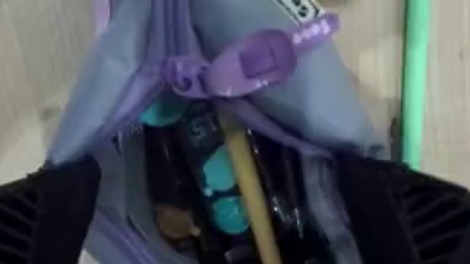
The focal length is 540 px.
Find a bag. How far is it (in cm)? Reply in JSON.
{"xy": [214, 25], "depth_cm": 18.2}
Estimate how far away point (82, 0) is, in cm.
25.1
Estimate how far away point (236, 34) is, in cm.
19.2
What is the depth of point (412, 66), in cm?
26.4
